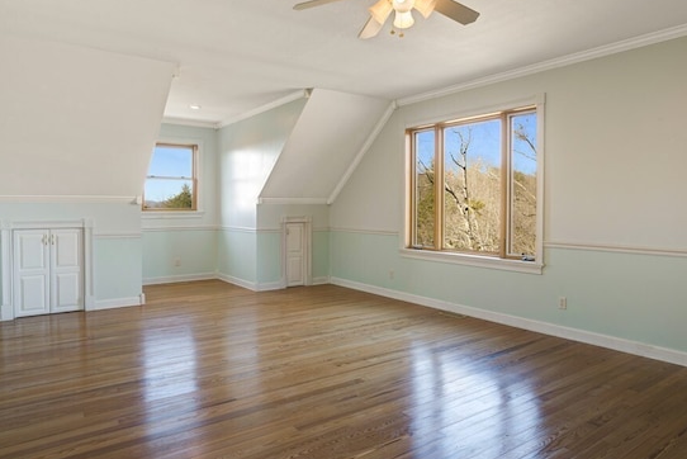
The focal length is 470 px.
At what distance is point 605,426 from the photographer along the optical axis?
8.59 feet

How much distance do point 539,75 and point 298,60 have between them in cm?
230

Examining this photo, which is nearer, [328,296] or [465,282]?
[465,282]

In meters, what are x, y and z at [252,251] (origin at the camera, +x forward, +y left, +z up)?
(6.85, 1.29, -0.32)

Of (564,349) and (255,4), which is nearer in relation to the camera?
(255,4)

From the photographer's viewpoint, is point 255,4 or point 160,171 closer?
point 255,4

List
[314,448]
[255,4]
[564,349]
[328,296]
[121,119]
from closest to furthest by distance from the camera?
1. [314,448]
2. [255,4]
3. [564,349]
4. [121,119]
5. [328,296]

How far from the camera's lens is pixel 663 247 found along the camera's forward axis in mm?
3633

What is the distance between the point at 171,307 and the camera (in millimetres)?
5756

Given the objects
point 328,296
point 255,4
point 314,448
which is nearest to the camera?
point 314,448

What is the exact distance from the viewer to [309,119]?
18.9ft

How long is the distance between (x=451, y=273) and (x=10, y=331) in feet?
14.8

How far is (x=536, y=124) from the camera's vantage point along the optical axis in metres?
4.52

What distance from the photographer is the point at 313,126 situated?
5871 mm

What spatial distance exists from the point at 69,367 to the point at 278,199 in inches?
143

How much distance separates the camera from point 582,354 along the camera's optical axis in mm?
3830

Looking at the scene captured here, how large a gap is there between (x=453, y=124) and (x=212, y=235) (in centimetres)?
439

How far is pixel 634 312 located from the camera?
3.82m

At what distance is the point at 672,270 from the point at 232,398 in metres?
3.40

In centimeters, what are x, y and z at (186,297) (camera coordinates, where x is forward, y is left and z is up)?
(636, 206, -89)

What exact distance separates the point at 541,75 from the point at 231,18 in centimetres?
289

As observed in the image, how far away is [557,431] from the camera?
8.43 feet

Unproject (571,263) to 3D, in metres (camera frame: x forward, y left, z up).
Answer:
(4.25, -2.08, -0.31)
